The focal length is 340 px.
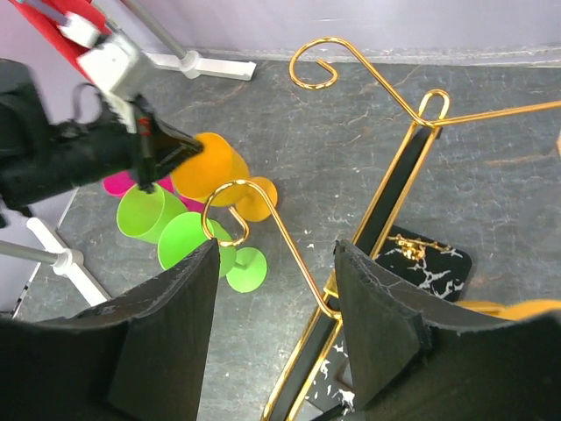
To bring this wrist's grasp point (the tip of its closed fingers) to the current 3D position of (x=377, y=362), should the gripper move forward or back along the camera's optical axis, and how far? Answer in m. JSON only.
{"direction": "back", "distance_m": 0.062}

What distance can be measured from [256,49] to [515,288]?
61.9 cm

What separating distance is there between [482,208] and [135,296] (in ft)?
1.603

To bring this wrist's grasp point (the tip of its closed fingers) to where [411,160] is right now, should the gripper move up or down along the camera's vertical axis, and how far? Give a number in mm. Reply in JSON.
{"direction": "up", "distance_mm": 53}

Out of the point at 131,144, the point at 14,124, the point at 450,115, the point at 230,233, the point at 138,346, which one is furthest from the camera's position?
the point at 230,233

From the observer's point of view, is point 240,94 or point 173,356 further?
point 240,94

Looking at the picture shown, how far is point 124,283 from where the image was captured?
65.3 cm

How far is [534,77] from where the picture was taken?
0.495 m

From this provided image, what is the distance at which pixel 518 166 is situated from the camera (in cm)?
46.3

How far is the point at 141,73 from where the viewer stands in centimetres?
29.6

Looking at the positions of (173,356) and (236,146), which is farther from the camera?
(236,146)

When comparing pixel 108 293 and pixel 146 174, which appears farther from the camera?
pixel 108 293

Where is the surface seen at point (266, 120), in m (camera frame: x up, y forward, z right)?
(0.175, 0.657, -0.027)

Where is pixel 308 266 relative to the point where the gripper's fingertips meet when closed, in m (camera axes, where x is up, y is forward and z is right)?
(-0.067, 0.377, 0.045)

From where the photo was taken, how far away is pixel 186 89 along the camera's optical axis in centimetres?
77.7

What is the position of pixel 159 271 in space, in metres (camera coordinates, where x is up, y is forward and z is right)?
(-0.110, 0.630, -0.222)

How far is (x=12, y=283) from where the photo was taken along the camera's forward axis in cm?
79.4

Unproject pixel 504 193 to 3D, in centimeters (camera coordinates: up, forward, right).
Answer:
(2.5, 45.8, 30.3)

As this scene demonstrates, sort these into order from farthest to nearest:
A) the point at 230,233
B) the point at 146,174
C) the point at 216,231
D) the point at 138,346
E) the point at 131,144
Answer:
the point at 230,233 > the point at 216,231 > the point at 146,174 > the point at 131,144 > the point at 138,346

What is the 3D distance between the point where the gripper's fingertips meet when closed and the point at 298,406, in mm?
117

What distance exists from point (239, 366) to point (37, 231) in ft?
1.939

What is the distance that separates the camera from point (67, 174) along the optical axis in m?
0.312

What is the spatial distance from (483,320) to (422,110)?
0.690 ft

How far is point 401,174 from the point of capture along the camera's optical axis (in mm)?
237

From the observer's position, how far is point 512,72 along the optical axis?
51.0 cm

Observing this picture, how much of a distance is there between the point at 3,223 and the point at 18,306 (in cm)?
60.4
